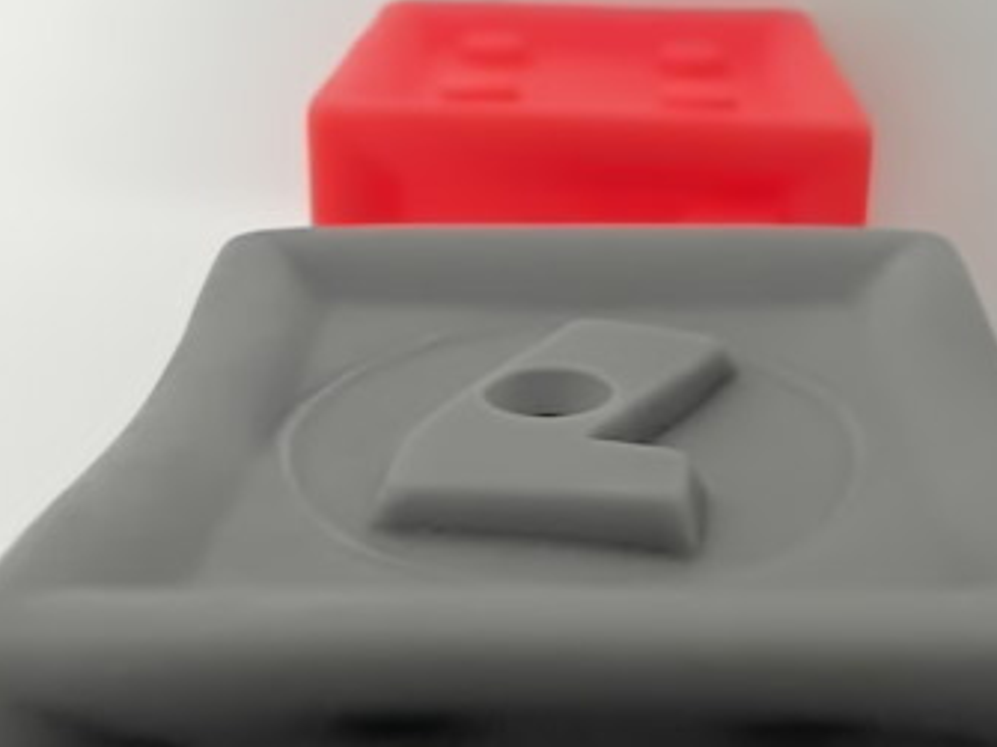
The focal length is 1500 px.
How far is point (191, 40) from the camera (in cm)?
19.0
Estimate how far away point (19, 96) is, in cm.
19.2
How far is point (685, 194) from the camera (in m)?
0.142
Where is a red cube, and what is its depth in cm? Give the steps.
Location: (471, 111)
Opposite edges: (311, 111), (861, 111)
Apparent span = 861 - 311 = 550 px
True span ≈ 5.2 cm
Depth = focal length · true span / apparent span = 1500 · 5.2 / 550 = 14.2 cm
